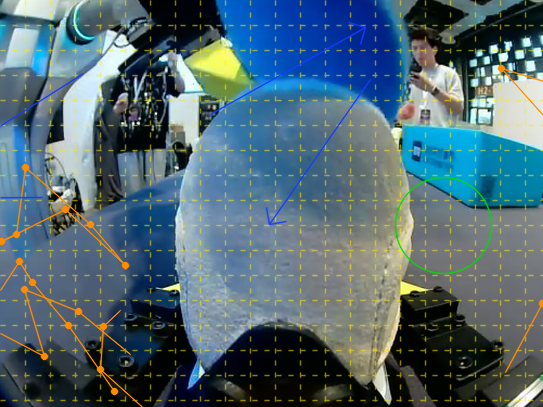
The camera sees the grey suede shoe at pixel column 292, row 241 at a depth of 4.9 centimetres.
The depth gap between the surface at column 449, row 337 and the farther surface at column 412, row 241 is 17.0 centimetres.
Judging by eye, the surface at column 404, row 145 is 58.8 centimetres from the camera.
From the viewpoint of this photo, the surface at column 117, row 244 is 21.1 centimetres away.
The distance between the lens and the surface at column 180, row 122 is 357.6 centimetres.
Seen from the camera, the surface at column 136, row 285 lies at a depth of 15.5 centimetres.
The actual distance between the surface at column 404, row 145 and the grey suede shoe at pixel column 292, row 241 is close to 69.2 centimetres.
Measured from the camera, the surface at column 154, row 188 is 43.6 centimetres away.
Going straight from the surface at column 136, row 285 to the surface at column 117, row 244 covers 8.5 centimetres.
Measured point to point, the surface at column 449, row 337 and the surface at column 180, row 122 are 415.3 centimetres apart.
